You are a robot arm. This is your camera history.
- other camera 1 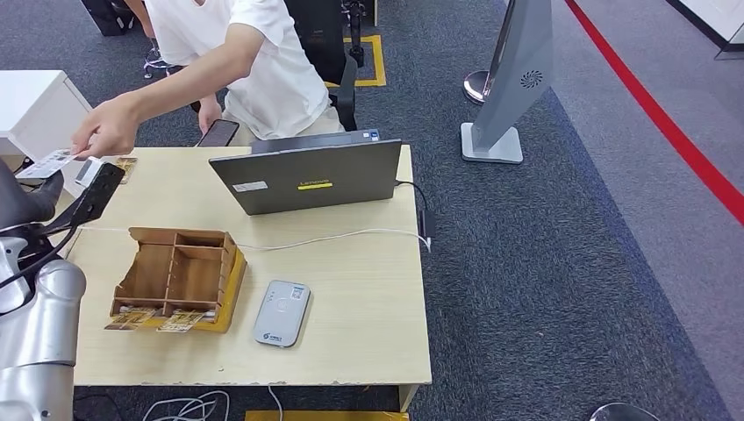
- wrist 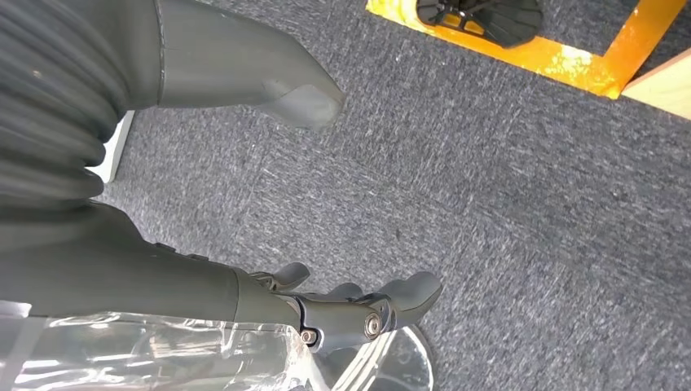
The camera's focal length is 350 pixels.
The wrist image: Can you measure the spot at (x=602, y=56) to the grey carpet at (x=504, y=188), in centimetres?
about 29.3 cm

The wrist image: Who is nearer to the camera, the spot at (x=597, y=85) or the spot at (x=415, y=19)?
the spot at (x=597, y=85)

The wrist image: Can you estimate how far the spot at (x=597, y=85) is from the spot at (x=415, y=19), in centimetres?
about 37.8 cm

